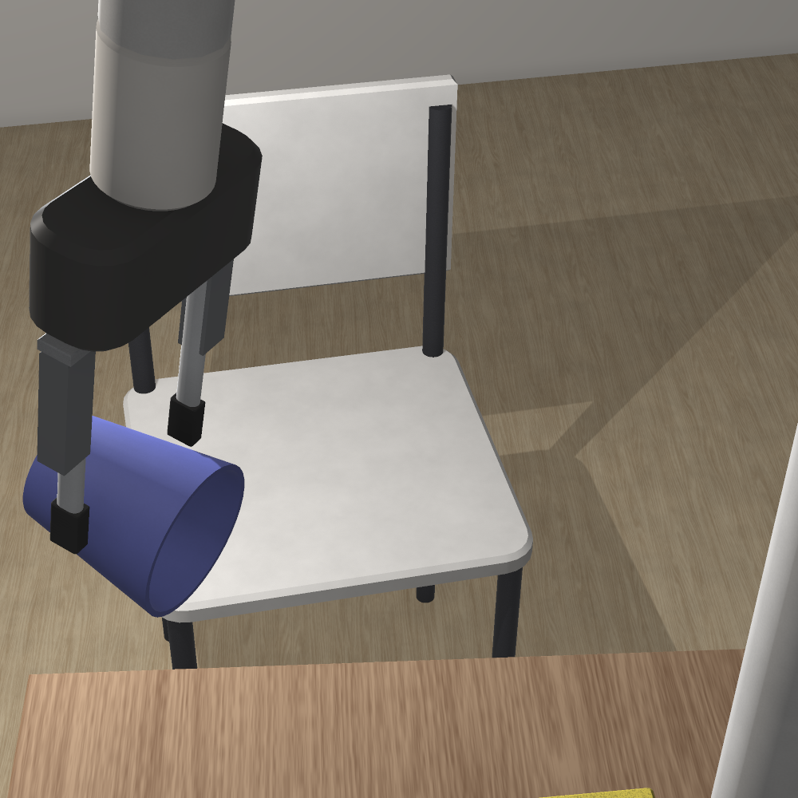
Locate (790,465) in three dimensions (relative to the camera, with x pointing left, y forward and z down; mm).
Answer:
(-138, 535, 23)

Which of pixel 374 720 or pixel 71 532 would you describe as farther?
pixel 374 720

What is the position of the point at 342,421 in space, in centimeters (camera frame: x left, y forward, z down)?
(7.0, 189.6, 2.8)

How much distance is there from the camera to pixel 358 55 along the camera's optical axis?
354.1 cm

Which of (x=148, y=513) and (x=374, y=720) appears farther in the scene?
(x=374, y=720)

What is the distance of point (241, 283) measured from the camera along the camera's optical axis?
188.3 centimetres

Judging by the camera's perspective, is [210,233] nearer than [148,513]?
Yes

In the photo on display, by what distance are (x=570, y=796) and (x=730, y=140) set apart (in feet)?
8.953

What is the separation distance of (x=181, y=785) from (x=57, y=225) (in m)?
0.481

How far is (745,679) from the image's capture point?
1.947 ft

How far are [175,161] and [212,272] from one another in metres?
0.077

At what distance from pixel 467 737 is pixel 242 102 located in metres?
0.960

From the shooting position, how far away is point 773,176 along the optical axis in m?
3.313

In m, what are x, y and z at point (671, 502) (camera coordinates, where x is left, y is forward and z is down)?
(-0.444, 2.473, 0.168)

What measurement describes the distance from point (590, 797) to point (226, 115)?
1.044 metres

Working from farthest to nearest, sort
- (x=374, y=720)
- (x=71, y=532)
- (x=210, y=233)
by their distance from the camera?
(x=374, y=720)
(x=71, y=532)
(x=210, y=233)

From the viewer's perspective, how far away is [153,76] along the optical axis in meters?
0.561

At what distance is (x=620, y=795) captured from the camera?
36.25 inches

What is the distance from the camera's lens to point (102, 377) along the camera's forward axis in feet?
8.925

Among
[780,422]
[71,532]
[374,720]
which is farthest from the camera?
[780,422]

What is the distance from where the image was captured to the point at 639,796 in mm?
920

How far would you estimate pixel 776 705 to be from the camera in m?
0.579

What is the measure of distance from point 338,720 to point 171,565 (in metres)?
0.275
